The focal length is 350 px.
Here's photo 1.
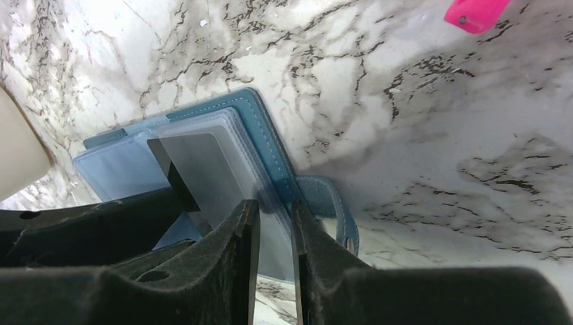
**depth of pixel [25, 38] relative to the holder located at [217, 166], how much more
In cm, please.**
Approx. 5 centimetres

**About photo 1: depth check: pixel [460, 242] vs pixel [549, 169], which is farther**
Pixel [460, 242]

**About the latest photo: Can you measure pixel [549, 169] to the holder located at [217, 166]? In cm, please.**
Approx. 12 centimetres

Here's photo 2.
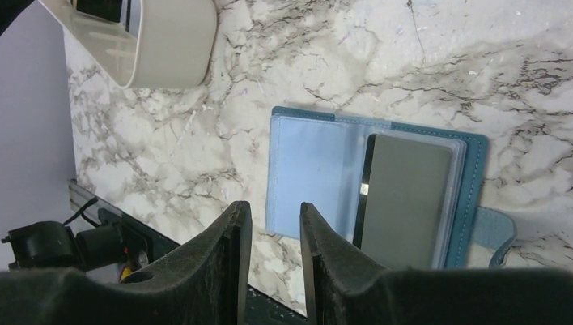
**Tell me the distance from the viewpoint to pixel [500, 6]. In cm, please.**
Approx. 18 centimetres

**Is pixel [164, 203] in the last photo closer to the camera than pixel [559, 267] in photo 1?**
No

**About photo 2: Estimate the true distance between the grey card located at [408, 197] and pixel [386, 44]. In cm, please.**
Approx. 10 centimetres

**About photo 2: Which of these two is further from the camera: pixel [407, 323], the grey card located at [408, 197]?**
The grey card located at [408, 197]

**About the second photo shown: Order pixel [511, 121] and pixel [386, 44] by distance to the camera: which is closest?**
Pixel [511, 121]

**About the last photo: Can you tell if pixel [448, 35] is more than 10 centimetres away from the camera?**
Yes

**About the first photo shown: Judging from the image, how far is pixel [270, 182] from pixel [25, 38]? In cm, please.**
Approx. 18 centimetres

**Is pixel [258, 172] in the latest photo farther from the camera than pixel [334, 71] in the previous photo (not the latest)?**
Yes

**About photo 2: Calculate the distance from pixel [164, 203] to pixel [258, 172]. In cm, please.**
Approx. 20 centimetres

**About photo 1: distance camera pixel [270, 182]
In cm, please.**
Approx. 15 centimetres

